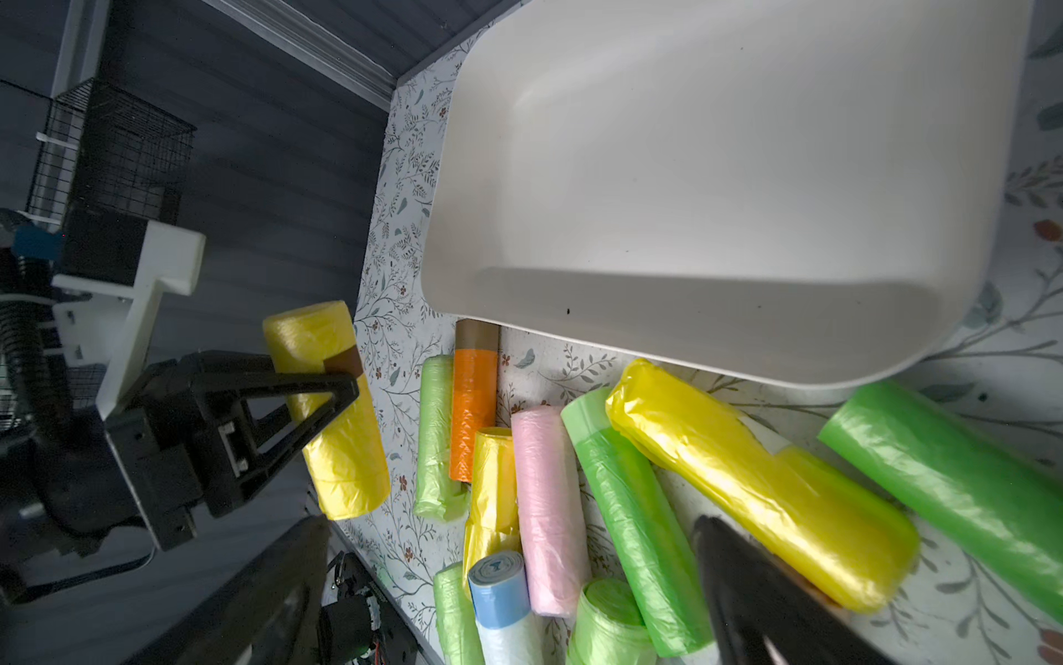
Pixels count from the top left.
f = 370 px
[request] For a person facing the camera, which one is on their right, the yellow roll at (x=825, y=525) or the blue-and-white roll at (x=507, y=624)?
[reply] the blue-and-white roll
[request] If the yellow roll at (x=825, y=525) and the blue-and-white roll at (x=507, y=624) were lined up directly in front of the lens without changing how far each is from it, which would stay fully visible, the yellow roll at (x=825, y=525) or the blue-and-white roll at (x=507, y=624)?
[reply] the yellow roll
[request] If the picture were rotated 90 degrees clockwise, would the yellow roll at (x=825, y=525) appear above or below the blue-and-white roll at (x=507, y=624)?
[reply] below
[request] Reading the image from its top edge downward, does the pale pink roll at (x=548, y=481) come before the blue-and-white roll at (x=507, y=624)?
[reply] yes
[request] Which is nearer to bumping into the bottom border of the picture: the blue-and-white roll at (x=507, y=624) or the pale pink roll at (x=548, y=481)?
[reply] the blue-and-white roll
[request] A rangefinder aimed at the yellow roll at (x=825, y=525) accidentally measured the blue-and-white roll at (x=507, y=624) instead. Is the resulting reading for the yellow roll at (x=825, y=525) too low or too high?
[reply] too high
